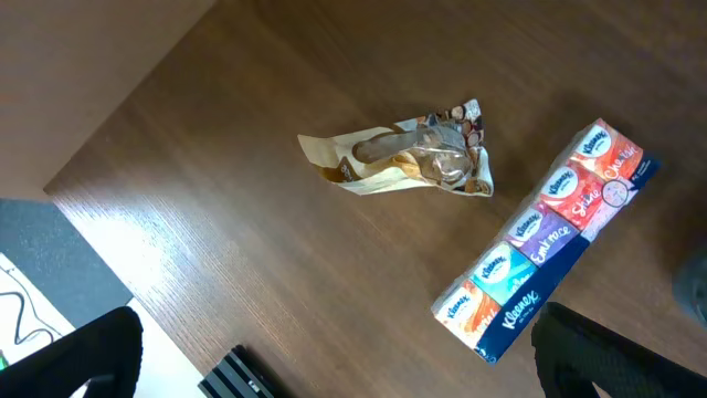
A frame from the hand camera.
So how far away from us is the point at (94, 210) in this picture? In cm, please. It's about 48.8 cm away.
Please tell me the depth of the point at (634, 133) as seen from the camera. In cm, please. The point at (634, 133) sits about 41.3 cm away.
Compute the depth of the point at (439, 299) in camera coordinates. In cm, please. The depth is 39.3 cm.
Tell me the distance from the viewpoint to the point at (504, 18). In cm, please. I'd say 44.9 cm.
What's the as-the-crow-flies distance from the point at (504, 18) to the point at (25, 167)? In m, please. Somewhere around 0.641 m.
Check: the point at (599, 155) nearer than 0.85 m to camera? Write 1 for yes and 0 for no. 1
